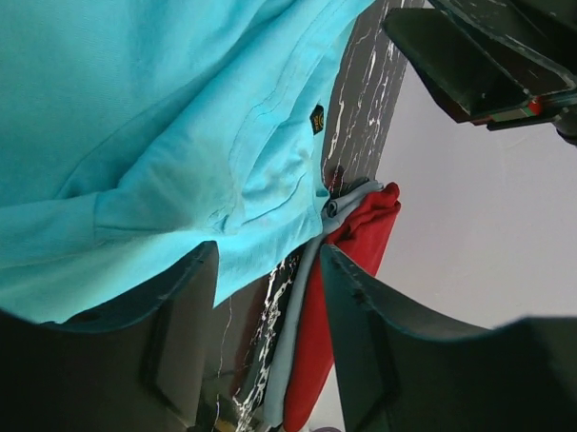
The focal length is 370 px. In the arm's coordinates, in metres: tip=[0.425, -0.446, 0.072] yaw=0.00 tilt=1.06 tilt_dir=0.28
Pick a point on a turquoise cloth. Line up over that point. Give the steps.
Turquoise cloth: pixel (140, 104)
Where the gripper would land: (202, 227)
Gap right in the picture ≈ -0.009 m
Gap up in the picture ≈ 0.055 m
Picture right, in the arm's axes = (cos(yaw), sin(yaw)) = (cos(0.00), sin(0.00)) = (1.000, 0.000)
Picture up, in the arm's axes = (-sin(yaw), cos(yaw)) = (0.000, 1.000)
Move = gap right * picture right + gap up * picture up = -0.009 * (1.000, 0.000) + 0.055 * (0.000, 1.000) = (-0.009, 0.055) m
Target = tip + move = (0.425, -0.446) + (-0.009, 0.055) = (0.416, -0.391) m
Distance to move = sqrt((-0.009)^2 + 0.055^2) = 0.056 m
Lined up before the move (within 0.02 m)? 0.056 >= 0.02, so no
